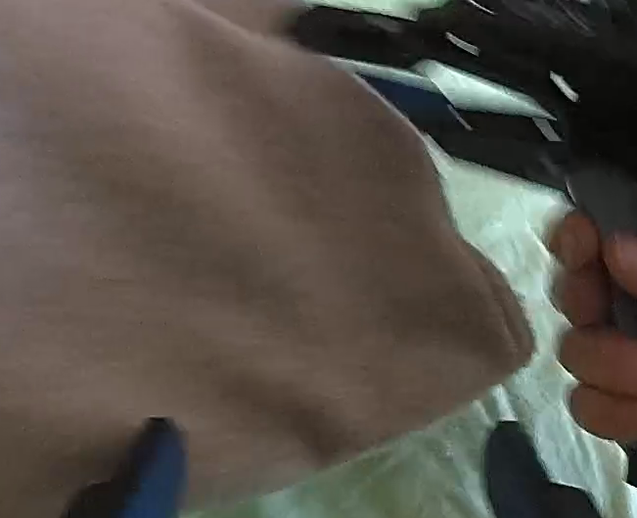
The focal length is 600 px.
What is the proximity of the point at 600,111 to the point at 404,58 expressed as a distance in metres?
0.06

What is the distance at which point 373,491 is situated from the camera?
191 mm

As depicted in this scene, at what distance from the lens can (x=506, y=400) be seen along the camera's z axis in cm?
24.0

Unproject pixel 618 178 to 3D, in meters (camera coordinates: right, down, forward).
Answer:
(0.090, -0.025, 0.166)

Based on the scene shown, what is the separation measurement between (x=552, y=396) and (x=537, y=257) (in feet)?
0.32

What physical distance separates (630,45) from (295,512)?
0.538ft

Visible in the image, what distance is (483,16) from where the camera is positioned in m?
0.14

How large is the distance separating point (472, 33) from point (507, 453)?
0.11 meters

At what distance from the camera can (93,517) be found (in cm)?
8.2

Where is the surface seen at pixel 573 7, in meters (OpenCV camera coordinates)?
(0.067, -0.067, 0.140)

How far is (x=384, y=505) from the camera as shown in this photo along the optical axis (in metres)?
0.19

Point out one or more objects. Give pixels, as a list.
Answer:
- beige fleece garment [4,205]

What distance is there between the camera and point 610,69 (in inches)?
5.33

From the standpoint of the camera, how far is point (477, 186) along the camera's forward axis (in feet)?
1.10

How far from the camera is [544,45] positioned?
0.459 feet
